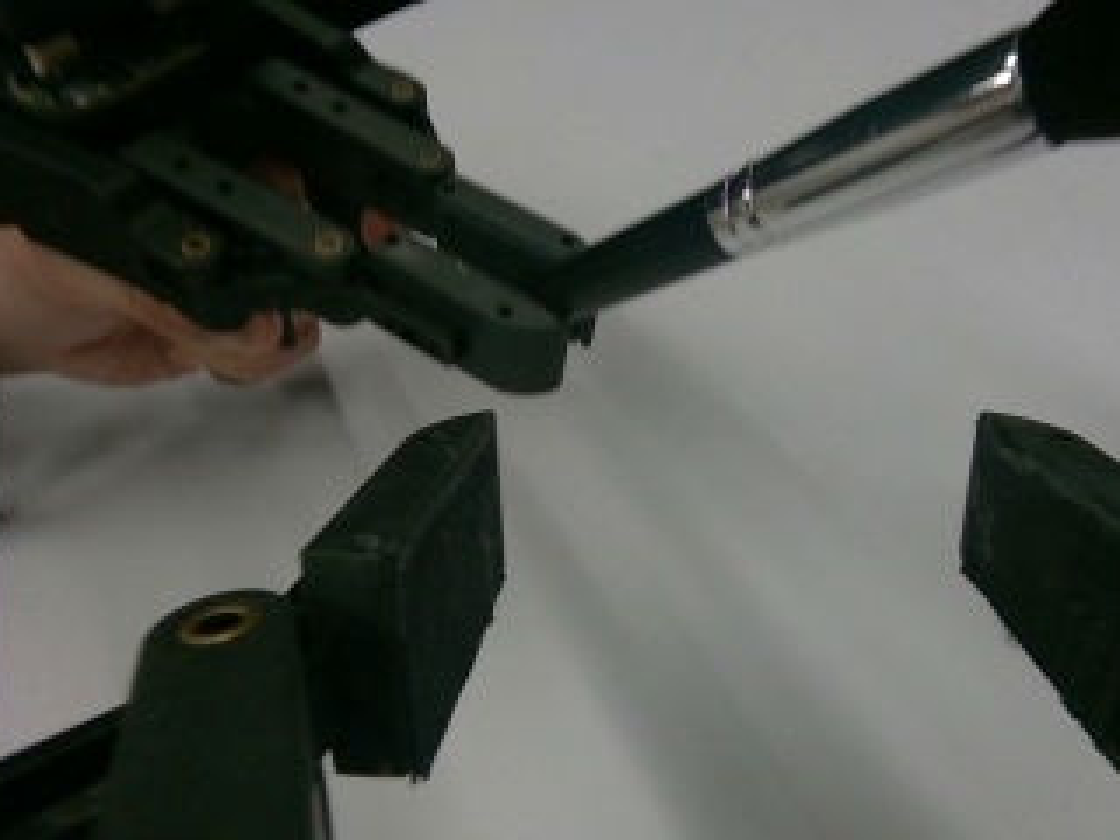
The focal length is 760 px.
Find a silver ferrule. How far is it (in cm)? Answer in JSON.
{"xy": [946, 124], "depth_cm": 8.4}
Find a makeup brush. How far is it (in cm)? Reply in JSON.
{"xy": [1118, 68], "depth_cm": 6.9}
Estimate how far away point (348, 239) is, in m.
0.145
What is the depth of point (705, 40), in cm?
36.2
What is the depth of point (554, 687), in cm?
17.9
